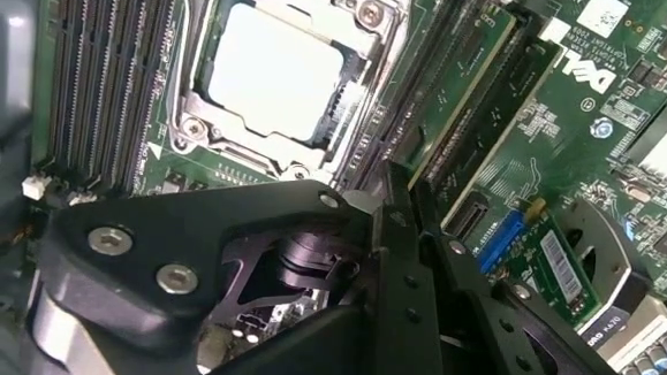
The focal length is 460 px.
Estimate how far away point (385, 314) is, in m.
0.08
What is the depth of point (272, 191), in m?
0.11
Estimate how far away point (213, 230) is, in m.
0.09
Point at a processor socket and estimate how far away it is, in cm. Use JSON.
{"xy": [295, 51], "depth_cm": 16.3}
